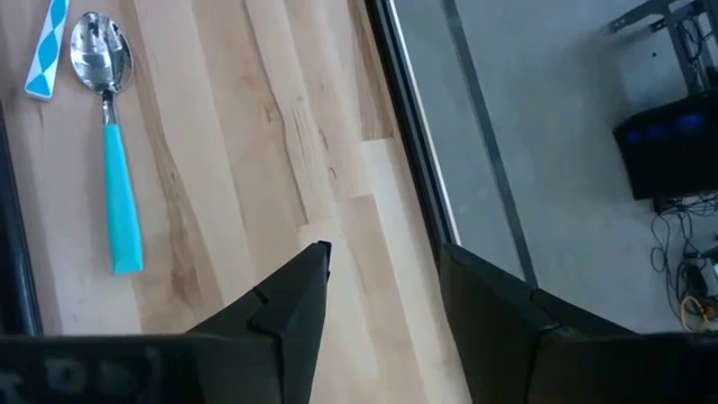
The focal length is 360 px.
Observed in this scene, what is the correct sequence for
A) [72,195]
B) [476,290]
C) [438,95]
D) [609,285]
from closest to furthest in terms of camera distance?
[476,290] < [72,195] < [438,95] < [609,285]

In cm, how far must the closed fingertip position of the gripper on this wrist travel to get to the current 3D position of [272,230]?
22.6

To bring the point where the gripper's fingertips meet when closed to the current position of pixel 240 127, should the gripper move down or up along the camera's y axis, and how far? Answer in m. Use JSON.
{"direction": "up", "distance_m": 0.083}

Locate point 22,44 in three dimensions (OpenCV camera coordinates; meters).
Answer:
(-0.239, -0.112, 0.259)

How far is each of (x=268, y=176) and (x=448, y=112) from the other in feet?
4.857

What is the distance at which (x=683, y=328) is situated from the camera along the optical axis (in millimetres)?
2246

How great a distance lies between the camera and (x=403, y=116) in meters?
0.394

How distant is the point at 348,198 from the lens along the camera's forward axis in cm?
35.7

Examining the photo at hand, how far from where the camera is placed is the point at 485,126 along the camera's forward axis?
176.3 centimetres

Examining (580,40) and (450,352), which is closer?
(450,352)

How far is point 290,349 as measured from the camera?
0.205ft

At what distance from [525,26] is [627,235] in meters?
1.365

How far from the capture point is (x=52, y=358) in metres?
0.033

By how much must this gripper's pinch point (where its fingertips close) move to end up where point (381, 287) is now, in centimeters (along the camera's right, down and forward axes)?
(1.4, 6.6, 24.8)

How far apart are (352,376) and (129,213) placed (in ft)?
0.751

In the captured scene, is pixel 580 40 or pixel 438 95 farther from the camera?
pixel 580 40

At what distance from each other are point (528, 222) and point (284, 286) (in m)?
1.924

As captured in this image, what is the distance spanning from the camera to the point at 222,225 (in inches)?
11.84

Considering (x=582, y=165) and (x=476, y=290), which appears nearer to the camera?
(x=476, y=290)

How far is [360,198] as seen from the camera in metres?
0.363

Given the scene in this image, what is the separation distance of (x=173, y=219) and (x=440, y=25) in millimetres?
1774

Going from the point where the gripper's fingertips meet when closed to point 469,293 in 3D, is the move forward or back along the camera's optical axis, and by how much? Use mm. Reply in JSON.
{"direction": "back", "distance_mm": 23}

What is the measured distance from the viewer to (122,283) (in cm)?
26.3

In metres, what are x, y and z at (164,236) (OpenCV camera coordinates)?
(-0.148, 0.027, 0.280)

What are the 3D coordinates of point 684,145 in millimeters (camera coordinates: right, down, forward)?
(1766, -299, 1945)

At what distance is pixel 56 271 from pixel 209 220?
104 millimetres

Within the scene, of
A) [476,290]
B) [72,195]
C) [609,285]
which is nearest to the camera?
[476,290]
